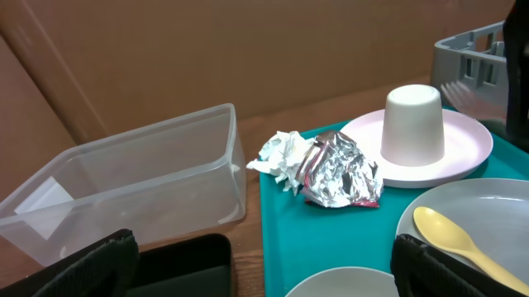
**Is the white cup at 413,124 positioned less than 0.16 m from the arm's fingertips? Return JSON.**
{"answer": false}

